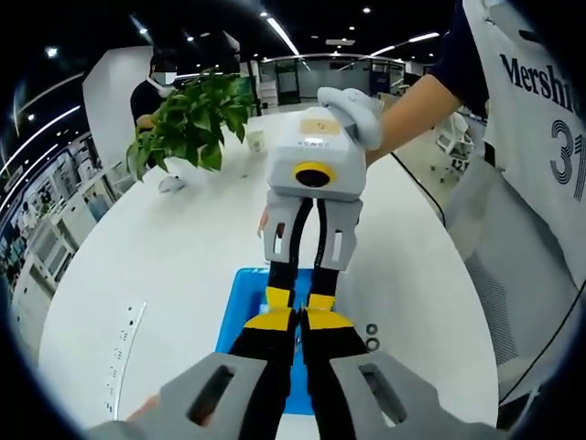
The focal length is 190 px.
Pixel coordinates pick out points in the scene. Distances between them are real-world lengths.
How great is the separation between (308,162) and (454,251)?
33.8cm

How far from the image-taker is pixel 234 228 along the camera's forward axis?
382 mm

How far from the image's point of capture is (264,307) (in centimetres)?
24.5

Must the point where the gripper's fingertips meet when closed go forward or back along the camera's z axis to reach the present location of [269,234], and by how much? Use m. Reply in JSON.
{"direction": "forward", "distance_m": 0.051}

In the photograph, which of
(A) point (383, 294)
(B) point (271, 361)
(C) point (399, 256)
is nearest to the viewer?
(B) point (271, 361)

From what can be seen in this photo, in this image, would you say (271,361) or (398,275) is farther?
(398,275)

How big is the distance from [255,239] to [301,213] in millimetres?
203

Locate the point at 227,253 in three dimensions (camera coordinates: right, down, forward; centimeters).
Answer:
(-12.4, 5.8, 33.2)

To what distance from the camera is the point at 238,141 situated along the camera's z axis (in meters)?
0.89

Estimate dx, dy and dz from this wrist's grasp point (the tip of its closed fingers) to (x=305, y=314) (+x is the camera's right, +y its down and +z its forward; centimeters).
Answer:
(0.2, -0.4, -1.2)

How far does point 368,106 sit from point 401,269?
0.25 meters

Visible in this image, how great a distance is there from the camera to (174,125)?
0.35 meters

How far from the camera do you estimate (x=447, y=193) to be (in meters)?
1.58

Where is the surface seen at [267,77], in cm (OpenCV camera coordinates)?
(-93.1, -472.7, 502.9)

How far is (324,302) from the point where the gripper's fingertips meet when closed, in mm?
36

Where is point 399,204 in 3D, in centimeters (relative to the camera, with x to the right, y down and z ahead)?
(23.1, -3.6, 38.6)

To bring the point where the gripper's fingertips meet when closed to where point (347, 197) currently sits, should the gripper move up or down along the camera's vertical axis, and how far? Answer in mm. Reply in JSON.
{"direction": "up", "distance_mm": 78}

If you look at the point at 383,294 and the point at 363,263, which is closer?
the point at 383,294

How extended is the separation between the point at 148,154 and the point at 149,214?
7.92 inches

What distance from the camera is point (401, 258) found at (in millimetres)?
282

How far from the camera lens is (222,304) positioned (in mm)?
252

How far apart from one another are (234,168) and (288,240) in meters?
0.54

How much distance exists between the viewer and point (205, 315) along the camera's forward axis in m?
0.24

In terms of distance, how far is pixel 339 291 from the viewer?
25.6 cm

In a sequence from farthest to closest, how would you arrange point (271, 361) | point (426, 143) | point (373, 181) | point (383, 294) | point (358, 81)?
point (358, 81) → point (426, 143) → point (373, 181) → point (383, 294) → point (271, 361)

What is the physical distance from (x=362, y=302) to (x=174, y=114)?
574 mm

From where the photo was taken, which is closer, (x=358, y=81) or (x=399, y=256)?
(x=399, y=256)
